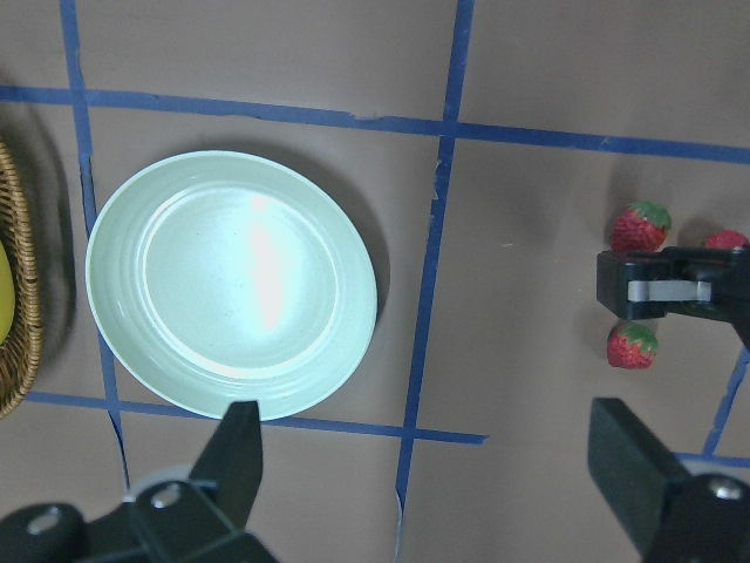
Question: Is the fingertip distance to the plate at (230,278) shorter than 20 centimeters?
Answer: No

